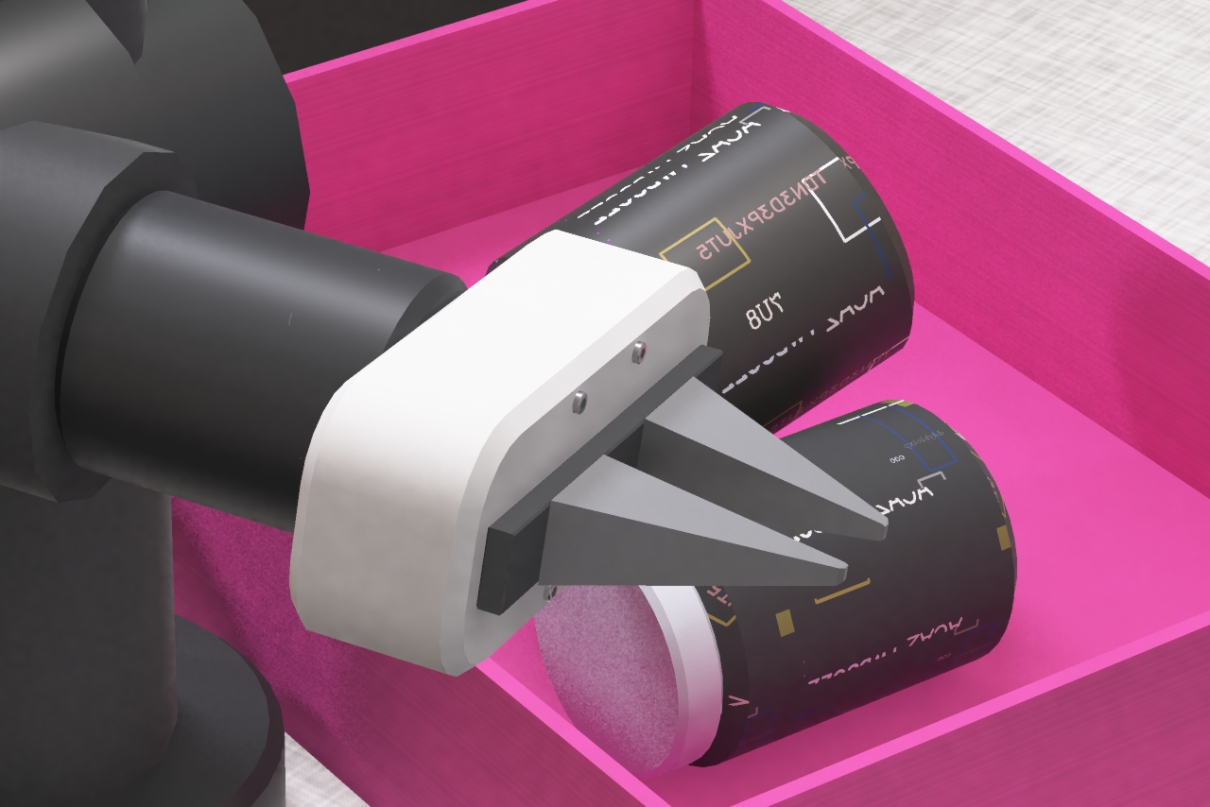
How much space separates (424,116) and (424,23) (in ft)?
1.235

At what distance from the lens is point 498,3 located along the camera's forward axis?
6.842 feet

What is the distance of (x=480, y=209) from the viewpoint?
1.710 m

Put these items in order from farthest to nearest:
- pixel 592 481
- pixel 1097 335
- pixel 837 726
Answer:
pixel 1097 335 → pixel 837 726 → pixel 592 481

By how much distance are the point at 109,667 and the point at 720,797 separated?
18.4 centimetres

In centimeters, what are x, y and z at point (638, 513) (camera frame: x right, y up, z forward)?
(0.7, -2.3, 109.0)

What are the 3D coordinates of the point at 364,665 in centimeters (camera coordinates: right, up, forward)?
(-6.5, -7.1, 141.2)

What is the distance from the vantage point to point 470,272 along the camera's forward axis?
5.517 feet

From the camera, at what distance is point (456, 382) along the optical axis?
1.084m

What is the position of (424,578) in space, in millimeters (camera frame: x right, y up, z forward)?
(-37, -36, 1068)

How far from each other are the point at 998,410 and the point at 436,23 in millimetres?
503

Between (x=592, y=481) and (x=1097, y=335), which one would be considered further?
(x=1097, y=335)

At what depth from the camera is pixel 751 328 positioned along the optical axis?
1453 mm

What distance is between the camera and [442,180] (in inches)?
66.71

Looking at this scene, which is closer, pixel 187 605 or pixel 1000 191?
pixel 187 605

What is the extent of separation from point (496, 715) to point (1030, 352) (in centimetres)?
32.7

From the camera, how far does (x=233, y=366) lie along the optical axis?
1117mm

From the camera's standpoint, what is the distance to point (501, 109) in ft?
5.564

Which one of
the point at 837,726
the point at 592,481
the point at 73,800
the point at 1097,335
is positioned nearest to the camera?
the point at 592,481

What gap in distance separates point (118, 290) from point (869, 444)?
368mm

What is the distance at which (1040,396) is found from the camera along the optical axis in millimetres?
1622

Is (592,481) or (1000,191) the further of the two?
(1000,191)

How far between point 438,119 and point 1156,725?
1.300ft
